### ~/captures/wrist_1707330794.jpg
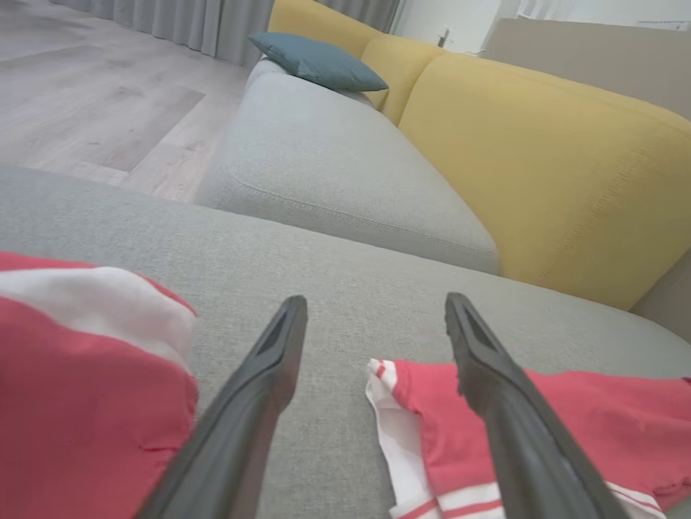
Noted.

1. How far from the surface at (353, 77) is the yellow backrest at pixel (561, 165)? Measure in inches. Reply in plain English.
46.2 inches
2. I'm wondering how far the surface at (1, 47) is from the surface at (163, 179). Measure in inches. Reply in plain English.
51.4 inches
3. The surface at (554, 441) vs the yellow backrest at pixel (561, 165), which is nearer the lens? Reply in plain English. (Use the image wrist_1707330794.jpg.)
Going with the surface at (554, 441).
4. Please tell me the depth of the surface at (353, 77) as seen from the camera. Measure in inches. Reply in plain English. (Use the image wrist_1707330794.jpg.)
Approximately 61.6 inches.
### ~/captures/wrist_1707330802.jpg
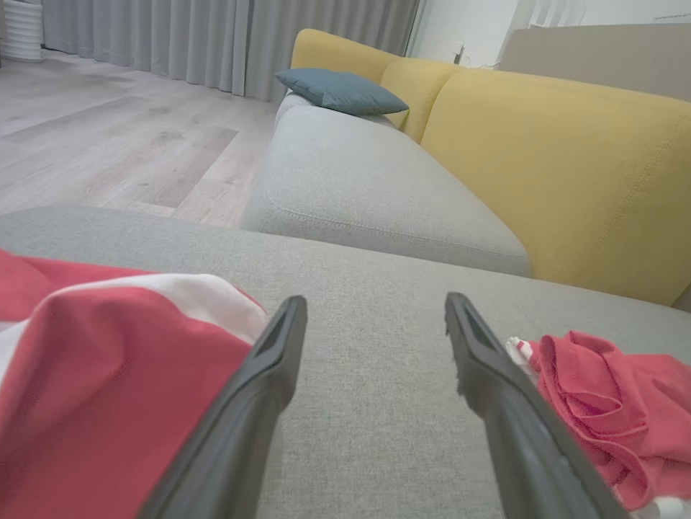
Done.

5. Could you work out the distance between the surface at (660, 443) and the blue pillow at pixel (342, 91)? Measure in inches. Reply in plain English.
About 64.0 inches.
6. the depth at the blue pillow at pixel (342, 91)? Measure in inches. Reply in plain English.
Estimated at 61.5 inches.
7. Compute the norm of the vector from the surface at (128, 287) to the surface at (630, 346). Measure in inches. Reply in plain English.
Approximately 18.0 inches.
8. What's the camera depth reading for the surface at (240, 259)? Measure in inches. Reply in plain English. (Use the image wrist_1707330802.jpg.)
Looks like 13.6 inches.
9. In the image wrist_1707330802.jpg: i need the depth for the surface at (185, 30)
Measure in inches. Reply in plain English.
Somewhere near 124.4 inches.
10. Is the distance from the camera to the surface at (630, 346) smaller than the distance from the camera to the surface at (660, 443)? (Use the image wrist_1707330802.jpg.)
nope
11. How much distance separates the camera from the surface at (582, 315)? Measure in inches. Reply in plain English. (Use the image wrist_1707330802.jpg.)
Roughly 15.4 inches from the viewpoint.
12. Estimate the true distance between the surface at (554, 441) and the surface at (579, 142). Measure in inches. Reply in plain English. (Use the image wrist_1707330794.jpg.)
The distance is about 28.7 inches.
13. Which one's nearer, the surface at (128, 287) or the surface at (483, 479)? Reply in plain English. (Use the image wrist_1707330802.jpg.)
The surface at (128, 287) is nearer the lens.
